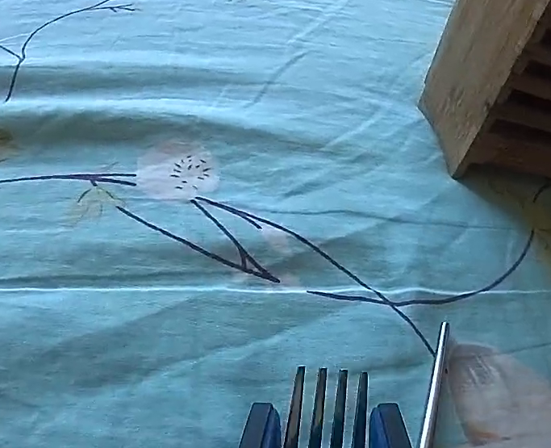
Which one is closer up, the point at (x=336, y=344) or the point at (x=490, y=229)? The point at (x=336, y=344)
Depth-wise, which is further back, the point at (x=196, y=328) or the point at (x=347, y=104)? The point at (x=347, y=104)
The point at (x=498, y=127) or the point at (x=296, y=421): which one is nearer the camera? The point at (x=296, y=421)
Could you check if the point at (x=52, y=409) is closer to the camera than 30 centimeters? Yes
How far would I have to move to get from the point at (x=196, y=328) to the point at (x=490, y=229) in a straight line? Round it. 14 centimeters
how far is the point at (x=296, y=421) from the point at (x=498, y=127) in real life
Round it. 16 centimeters
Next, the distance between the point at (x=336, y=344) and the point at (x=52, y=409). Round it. 9 centimeters
